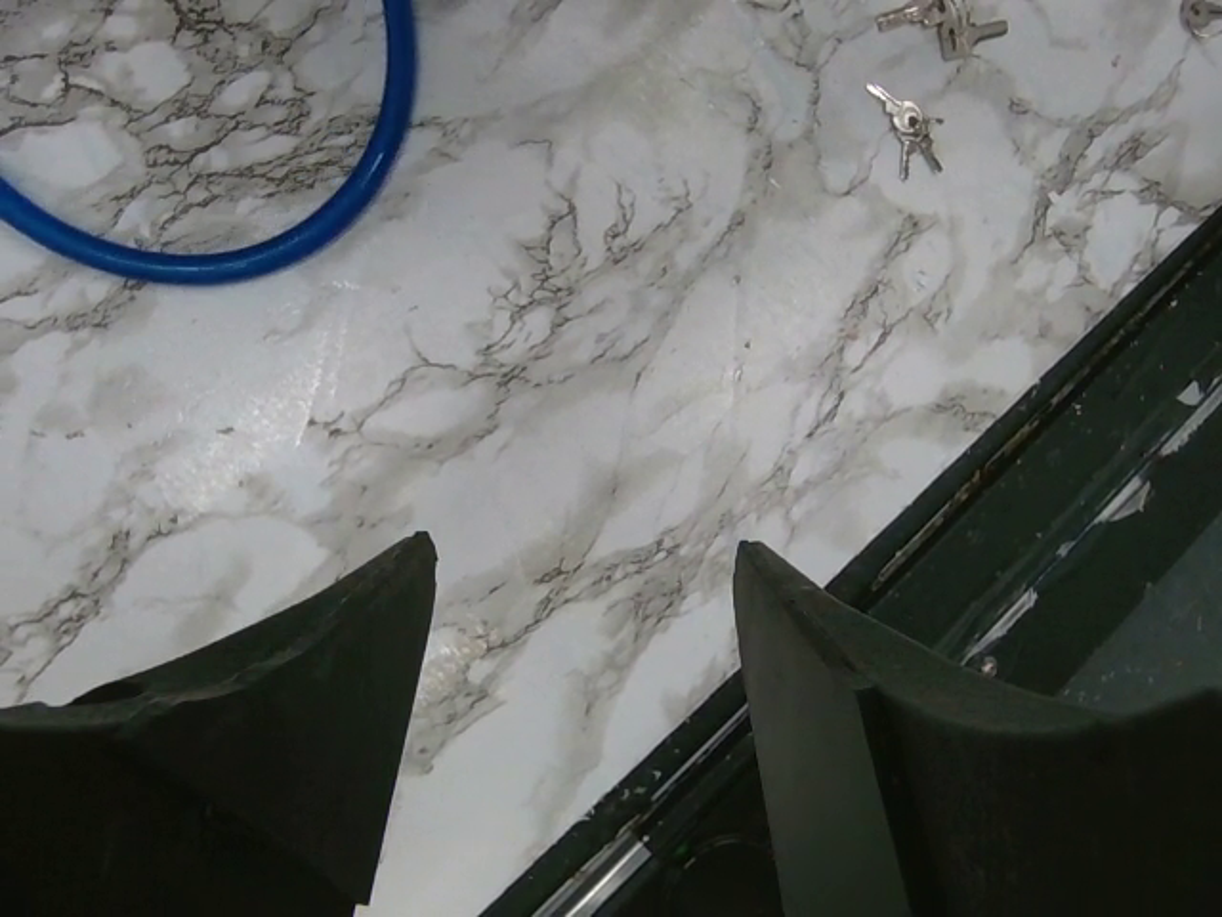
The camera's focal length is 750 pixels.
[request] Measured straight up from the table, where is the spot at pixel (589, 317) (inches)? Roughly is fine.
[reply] 0
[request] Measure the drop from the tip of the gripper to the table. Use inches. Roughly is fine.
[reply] 8
